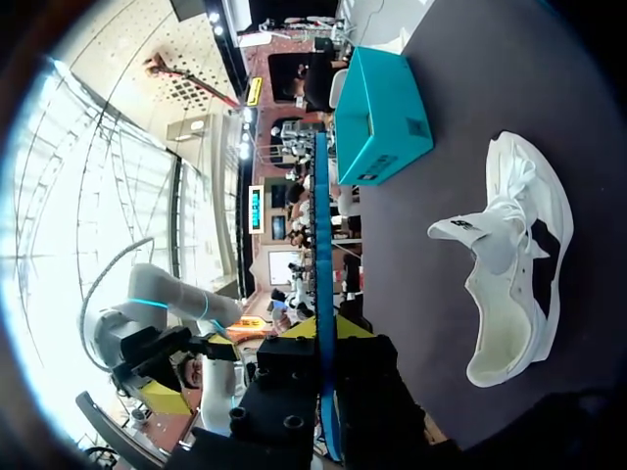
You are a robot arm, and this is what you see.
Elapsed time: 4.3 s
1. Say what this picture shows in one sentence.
A sideways wide-angle view from a gripper shows a white shoe and a teal box on a dark table in a busy indoor hall.
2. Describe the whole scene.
A white sneaker and an open teal box sit on a dark grey table, with black gripper parts with yellow pieces at the bottom of the view. The picture is turned sideways, and behind the table is a busy indoor hall with people, screens and a white robot arm. Bright light comes through a large glazed area on the left side.
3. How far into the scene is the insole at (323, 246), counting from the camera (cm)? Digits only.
8.4
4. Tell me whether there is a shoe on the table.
Yes, there is.
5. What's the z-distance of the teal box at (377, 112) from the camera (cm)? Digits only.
33.9
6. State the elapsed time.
The elapsed time is 4.3 s.
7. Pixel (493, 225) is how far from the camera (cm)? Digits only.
12.3
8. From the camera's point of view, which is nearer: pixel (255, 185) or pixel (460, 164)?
pixel (460, 164)
